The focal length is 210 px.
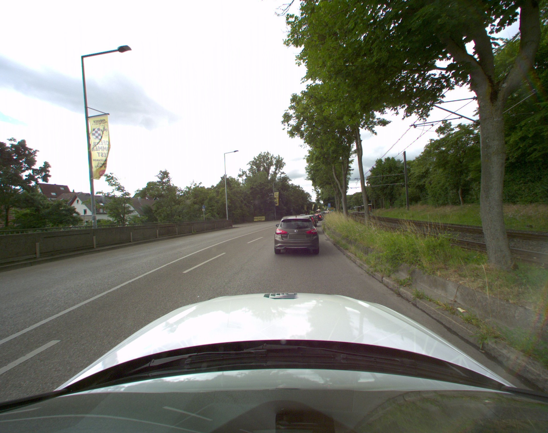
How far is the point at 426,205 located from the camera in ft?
110

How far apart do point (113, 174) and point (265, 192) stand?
1330 inches

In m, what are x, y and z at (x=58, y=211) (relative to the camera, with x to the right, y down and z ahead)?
(-14.22, -0.25, 13.30)

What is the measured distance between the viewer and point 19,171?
40.1ft

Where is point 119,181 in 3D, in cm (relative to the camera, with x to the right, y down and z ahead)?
(-1559, -325, 2021)

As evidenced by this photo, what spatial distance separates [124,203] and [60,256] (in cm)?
1531

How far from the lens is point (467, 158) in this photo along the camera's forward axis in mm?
21048

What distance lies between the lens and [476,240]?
9.82 m

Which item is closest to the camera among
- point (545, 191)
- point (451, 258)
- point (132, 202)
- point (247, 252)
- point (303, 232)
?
point (451, 258)

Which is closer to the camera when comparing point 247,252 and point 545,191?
point 247,252

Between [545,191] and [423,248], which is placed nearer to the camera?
[423,248]

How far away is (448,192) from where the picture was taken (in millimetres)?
25327

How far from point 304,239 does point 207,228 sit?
1511 cm

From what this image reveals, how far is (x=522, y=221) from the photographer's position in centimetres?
1365

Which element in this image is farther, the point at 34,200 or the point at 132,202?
the point at 132,202

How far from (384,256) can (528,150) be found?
19.5 metres

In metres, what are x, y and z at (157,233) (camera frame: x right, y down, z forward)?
(-8.03, 1.18, 13.68)

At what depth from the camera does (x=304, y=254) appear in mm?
7935

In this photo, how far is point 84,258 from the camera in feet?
25.9

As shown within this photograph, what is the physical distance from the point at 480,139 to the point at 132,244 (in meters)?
13.9

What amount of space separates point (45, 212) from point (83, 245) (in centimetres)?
772

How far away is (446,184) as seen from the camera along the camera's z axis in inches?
1009

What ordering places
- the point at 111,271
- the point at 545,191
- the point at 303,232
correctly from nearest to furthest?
the point at 111,271 < the point at 303,232 < the point at 545,191
